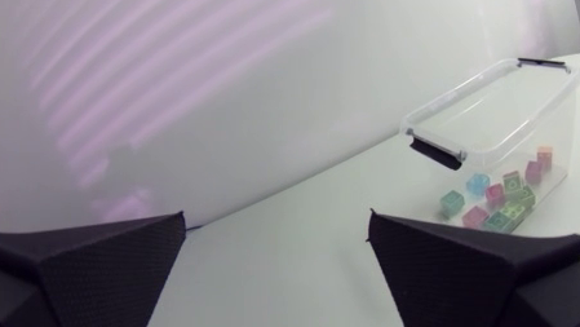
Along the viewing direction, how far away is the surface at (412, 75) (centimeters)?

About 74.6 centimeters.

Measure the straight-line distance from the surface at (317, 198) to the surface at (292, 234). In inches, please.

About 4.9 inches.

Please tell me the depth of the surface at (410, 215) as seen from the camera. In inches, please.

About 19.2 inches.

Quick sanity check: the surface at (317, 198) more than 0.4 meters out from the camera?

Yes.

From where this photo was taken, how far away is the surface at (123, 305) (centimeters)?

About 6.1 centimeters.

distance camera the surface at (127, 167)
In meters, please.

About 0.746 meters.

